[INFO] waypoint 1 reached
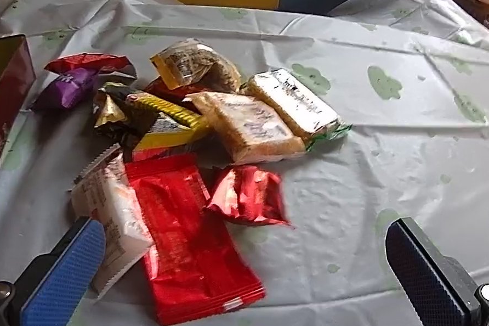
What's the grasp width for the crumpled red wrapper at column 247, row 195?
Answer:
4.3 cm
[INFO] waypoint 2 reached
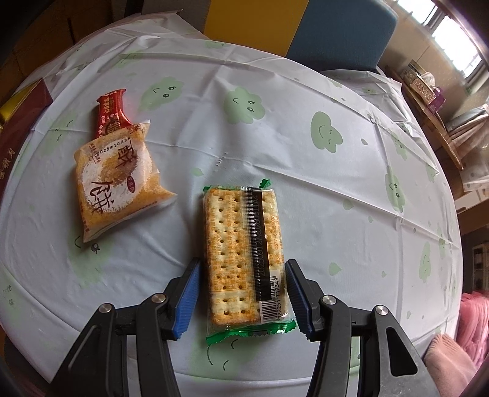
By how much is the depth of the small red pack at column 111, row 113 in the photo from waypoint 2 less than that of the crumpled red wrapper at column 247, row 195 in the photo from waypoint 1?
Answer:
7.6 cm
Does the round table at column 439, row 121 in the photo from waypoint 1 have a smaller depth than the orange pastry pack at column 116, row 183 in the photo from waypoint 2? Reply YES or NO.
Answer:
NO
